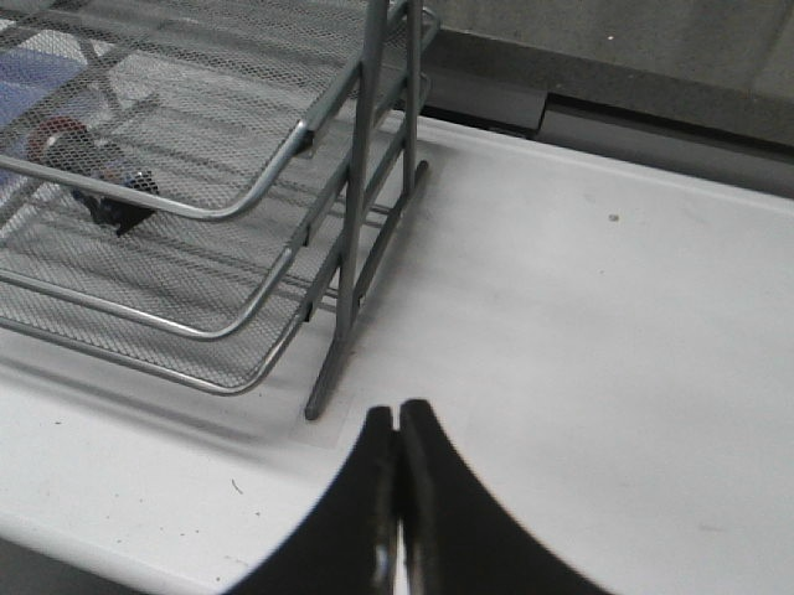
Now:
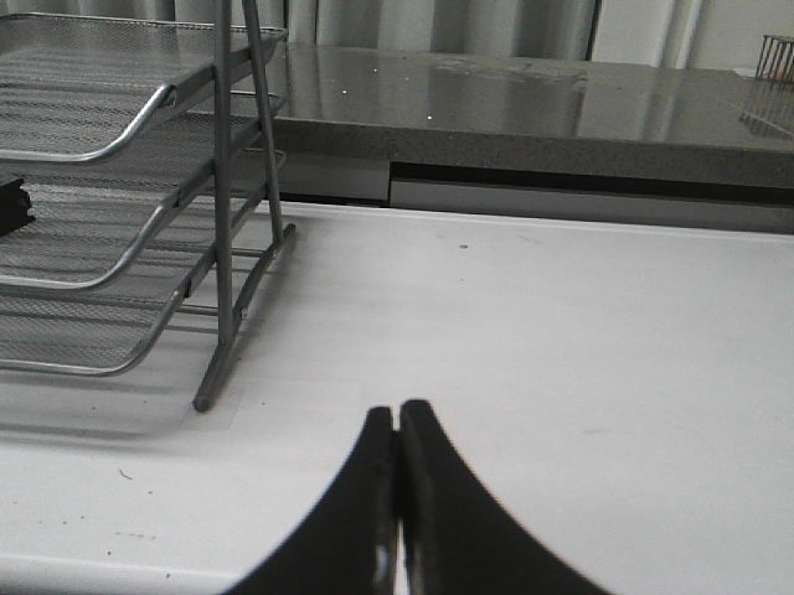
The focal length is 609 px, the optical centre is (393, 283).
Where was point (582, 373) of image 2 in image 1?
[715, 442]
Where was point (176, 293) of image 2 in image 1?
[297, 316]
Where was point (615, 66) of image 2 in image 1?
out of view
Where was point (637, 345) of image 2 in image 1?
[789, 409]
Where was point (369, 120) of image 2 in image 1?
[535, 38]
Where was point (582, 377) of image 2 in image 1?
[714, 447]
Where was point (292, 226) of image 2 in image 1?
[424, 164]
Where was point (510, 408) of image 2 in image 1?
[624, 477]
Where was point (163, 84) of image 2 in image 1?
[302, 129]
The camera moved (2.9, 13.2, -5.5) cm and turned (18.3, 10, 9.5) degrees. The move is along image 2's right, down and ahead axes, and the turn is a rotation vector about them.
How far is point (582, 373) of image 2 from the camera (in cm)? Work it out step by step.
Same point in image 1: (715, 442)
Lens distortion: small
With the camera's turn undone = (715, 442) rotated by (-18.3, -10, -9.5) degrees = (659, 599)
Shift in y = 599 - 373 = 226 px
Pixels from centre = 599 - 283 = 316 px
Depth = (focal length × move down - pixels from centre × move ahead) / shift = (609 × 13.2 - 316 × (-5.5)) / 226 = (8038.8 - (-1738)) / 226 = 9776.8 / 226 = 43.3 cm
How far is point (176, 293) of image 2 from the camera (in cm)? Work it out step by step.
Same point in image 1: (297, 316)
Lens distortion: small
With the camera's turn undone = (297, 316) rotated by (-18.3, -10, -9.5) degrees = (196, 555)
Shift in y = 555 - 293 = 262 px
Pixels from centre = 555 - 283 = 272 px
Depth = (focal length × move down - pixels from centre × move ahead) / shift = (609 × 13.2 - 272 × (-5.5)) / 262 = (8038.8 - (-1496)) / 262 = 9534.8 / 262 = 36.4 cm
